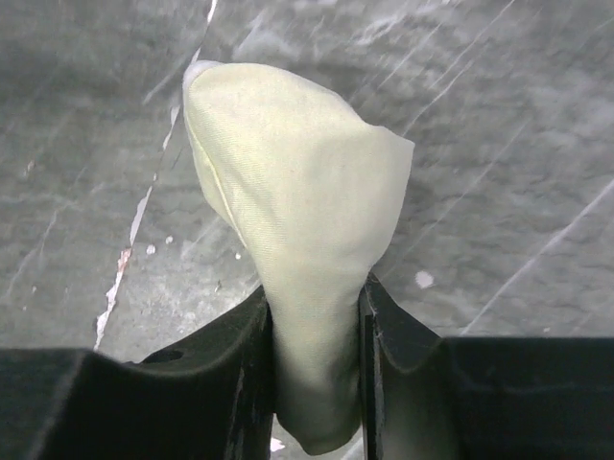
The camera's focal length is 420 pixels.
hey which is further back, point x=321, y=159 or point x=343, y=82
Point x=343, y=82
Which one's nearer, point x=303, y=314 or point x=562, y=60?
Point x=303, y=314
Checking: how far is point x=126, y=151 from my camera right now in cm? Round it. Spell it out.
Seventeen centimetres
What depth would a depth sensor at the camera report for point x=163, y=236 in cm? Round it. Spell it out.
Seventeen centimetres
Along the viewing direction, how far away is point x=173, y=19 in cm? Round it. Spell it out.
Seventeen centimetres
